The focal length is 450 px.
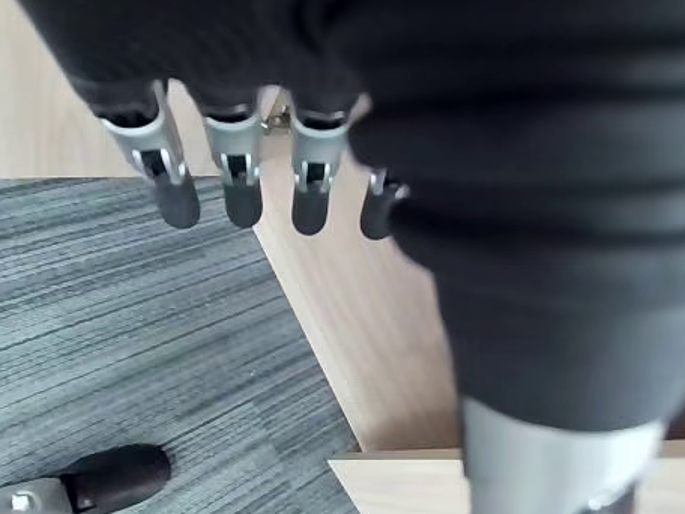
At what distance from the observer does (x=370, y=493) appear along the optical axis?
552 millimetres

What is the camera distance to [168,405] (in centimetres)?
53.4

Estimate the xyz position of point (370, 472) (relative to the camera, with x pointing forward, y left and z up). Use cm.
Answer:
(52.8, -3.4, -26.0)

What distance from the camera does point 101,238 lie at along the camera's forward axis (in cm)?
57.4

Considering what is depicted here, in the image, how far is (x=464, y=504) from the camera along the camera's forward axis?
431 millimetres

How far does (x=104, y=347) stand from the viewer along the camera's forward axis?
1.725 feet

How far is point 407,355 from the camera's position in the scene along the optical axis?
25.87 inches

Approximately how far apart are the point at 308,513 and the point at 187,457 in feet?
0.581

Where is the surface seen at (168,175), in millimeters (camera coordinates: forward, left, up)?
(145, 55, 26)

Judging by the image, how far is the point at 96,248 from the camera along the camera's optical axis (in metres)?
0.567

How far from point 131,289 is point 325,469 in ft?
1.160

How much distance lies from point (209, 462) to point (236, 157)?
497mm

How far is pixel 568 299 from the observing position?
0.046m

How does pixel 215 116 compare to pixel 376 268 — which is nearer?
pixel 215 116

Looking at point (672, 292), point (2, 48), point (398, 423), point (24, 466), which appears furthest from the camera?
point (398, 423)

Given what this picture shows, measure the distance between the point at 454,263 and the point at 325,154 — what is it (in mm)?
82

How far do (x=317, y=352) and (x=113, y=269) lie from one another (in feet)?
0.971

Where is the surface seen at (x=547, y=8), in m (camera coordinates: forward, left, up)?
(0.041, -0.016, 0.020)

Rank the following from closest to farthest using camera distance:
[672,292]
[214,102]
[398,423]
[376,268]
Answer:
[672,292] < [214,102] < [398,423] < [376,268]

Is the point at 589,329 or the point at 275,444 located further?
the point at 275,444

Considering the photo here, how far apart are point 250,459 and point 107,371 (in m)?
0.208

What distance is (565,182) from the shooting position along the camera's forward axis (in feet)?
0.144

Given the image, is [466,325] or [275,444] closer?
[466,325]
